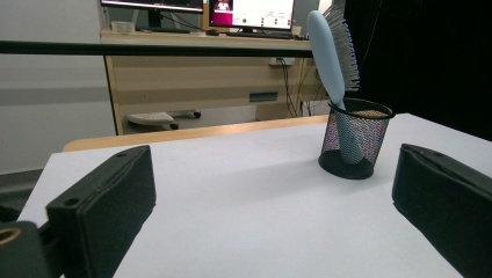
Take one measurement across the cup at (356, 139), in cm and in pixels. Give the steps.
Actual size ~ 7.6 cm
Edges: (325, 133), (380, 144)
Size in the image = sqrt((380 - 325)**2 + (144 - 133)**2) = 56 px
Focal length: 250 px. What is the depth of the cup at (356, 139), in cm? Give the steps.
Distance from the camera = focal length * actual size / size in the image = 250 * 7.6 / 56 = 33.9 cm
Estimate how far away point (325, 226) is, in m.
0.271
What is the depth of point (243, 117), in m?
2.418
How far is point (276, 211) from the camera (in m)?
0.288
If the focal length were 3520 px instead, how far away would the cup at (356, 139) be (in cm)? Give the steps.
Distance from the camera = focal length * actual size / size in the image = 3520 * 7.6 / 56 = 477.7 cm
